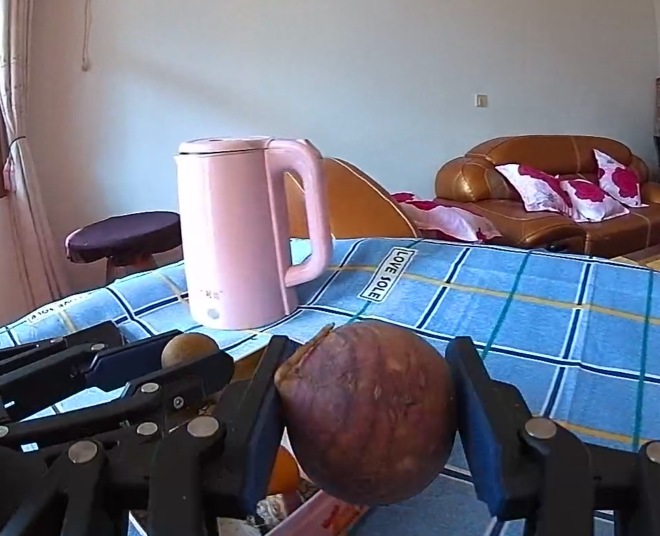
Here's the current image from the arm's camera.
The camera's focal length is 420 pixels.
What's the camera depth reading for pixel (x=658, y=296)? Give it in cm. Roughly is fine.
Estimated at 34 centimetres.
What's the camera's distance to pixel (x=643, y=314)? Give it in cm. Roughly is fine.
It's about 34 centimetres away.
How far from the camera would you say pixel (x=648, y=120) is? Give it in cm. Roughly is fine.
307 centimetres or so.
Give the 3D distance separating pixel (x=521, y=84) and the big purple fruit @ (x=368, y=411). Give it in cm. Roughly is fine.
My estimate is 320 centimetres.
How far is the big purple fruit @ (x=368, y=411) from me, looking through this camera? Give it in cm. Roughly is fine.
Depth: 9 centimetres.
